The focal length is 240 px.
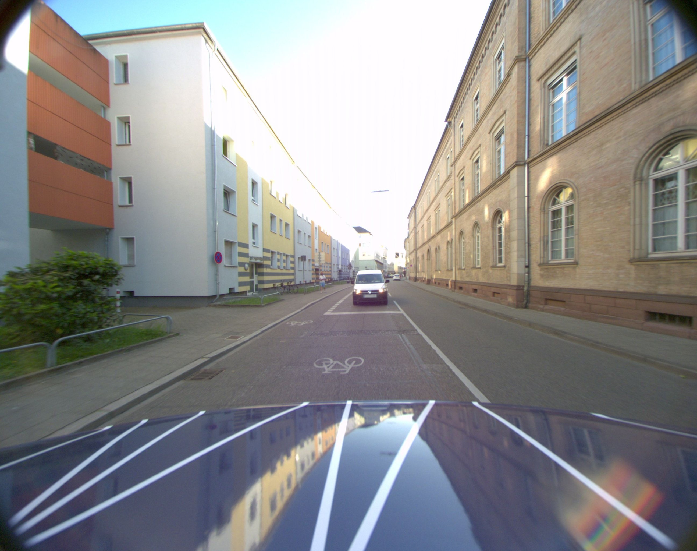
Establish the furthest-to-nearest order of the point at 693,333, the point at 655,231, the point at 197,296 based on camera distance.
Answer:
the point at 197,296
the point at 655,231
the point at 693,333

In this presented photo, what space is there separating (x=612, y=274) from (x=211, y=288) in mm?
14369

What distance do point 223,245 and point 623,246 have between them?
15.0m

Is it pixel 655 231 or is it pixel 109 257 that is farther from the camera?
pixel 109 257

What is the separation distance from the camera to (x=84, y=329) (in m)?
4.82

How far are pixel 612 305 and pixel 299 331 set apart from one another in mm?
8889

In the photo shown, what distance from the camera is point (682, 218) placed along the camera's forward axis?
5.53m

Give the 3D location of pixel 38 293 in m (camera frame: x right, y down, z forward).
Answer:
(-5.41, 0.26, 4.26)

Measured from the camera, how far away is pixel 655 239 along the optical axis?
6.10 metres

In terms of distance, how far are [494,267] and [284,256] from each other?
50.4 feet

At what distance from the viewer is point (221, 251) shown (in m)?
12.0

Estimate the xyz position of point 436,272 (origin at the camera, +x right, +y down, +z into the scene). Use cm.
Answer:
(995, -64, 2824)

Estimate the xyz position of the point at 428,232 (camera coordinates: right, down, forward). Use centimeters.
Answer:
(1077, -631, 3346)

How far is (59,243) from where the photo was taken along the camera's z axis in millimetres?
11515

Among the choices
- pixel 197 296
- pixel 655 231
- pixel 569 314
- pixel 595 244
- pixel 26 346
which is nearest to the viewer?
pixel 26 346

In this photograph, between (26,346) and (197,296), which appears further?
(197,296)

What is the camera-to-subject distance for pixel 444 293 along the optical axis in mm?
18422

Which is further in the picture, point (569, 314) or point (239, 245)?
point (239, 245)

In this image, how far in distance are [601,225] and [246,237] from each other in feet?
50.1

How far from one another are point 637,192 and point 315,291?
61.5ft

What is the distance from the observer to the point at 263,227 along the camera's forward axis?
662 inches

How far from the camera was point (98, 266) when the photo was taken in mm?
5308

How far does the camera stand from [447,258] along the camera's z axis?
2305 centimetres
